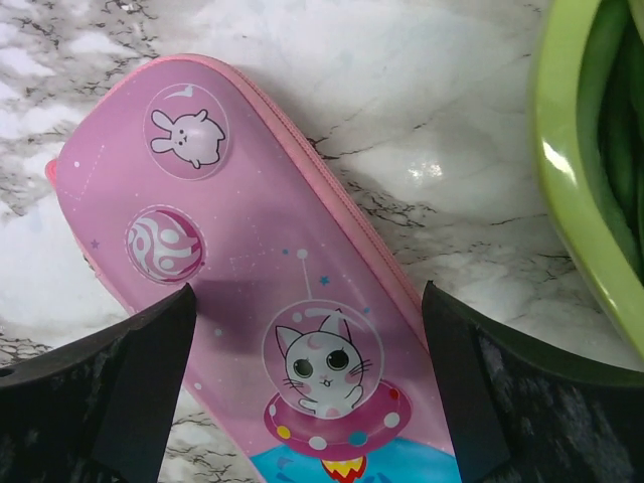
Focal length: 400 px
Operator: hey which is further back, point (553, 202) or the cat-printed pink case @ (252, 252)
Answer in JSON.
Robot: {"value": "cat-printed pink case @ (252, 252)"}
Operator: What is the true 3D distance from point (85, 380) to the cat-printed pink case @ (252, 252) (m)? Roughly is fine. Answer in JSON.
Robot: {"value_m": 0.07}
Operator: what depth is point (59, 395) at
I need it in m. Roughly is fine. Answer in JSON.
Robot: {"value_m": 0.07}
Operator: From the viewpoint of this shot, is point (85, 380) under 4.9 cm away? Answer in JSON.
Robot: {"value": false}
